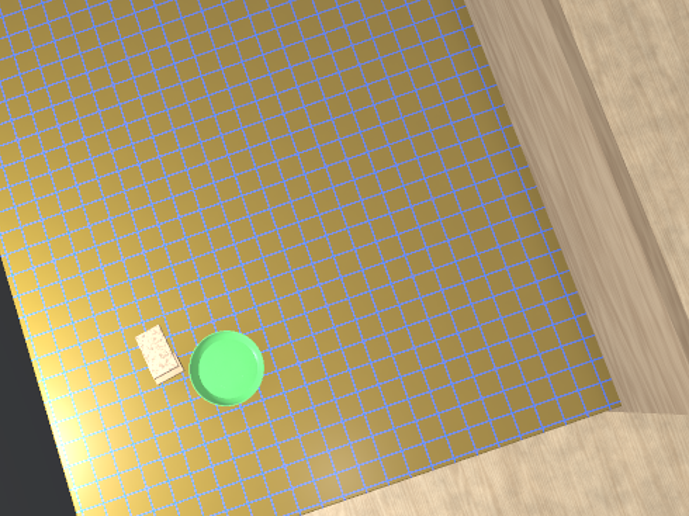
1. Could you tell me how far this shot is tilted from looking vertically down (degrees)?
11
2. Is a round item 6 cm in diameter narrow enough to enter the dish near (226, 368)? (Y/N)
Y
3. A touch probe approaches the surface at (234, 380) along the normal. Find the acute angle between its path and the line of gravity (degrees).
0
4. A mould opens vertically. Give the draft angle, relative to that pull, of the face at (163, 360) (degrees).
78
